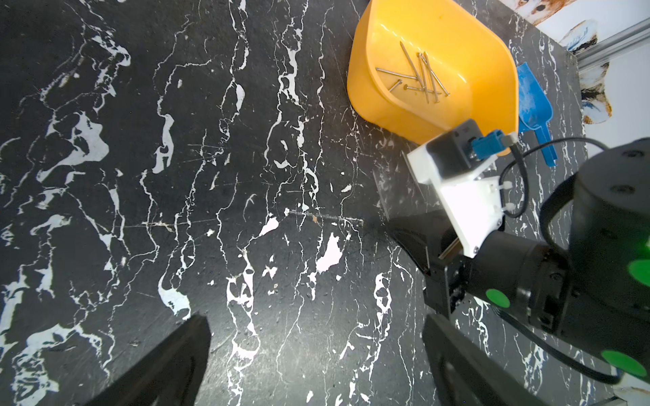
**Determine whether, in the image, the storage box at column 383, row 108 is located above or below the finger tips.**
Above.

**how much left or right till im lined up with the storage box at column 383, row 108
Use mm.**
Right: 71mm.

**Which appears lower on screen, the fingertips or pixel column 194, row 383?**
Pixel column 194, row 383.

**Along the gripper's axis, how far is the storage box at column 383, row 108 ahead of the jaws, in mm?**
Approx. 197mm.

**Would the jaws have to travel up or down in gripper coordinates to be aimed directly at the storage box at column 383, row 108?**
Up.

